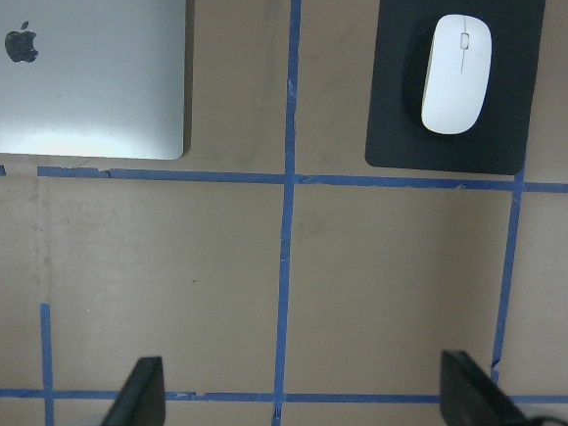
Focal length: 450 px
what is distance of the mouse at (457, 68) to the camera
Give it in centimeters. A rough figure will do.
43 centimeters

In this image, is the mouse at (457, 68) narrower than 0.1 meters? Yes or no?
yes

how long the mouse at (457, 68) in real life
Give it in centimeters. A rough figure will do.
11 centimeters

